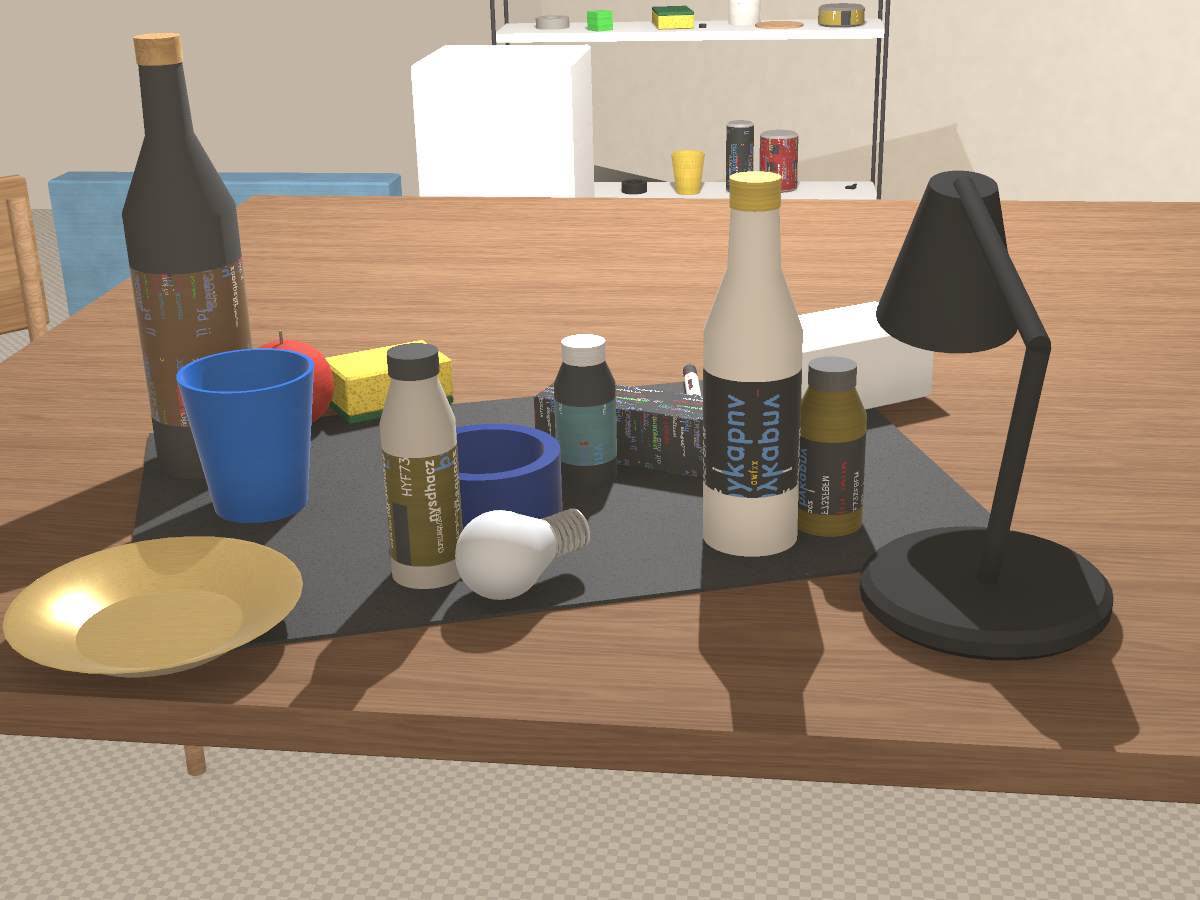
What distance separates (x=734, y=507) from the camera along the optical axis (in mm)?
935

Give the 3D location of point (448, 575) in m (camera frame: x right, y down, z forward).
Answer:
(-0.091, 0.076, 0.917)

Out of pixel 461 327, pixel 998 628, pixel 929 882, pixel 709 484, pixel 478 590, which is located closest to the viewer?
pixel 998 628

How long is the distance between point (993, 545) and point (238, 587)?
439mm

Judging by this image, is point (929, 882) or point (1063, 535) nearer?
point (1063, 535)

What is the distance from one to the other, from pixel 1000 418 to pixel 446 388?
1.407ft

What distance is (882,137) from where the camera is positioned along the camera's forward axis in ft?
9.289

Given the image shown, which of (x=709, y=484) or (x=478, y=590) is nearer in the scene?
(x=478, y=590)

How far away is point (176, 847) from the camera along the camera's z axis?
2136mm

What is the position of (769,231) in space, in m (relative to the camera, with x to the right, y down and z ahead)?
(0.098, -0.127, 0.883)

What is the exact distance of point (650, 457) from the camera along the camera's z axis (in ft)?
3.513

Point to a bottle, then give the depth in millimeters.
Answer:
[752,384], 901 millimeters

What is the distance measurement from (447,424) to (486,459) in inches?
5.79

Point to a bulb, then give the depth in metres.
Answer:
[515, 549], 0.872 metres

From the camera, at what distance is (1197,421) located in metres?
1.142

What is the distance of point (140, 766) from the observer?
7.624 feet

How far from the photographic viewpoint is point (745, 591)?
908 millimetres

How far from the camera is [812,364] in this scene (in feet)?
3.110

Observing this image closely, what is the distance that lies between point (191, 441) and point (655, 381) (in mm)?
384
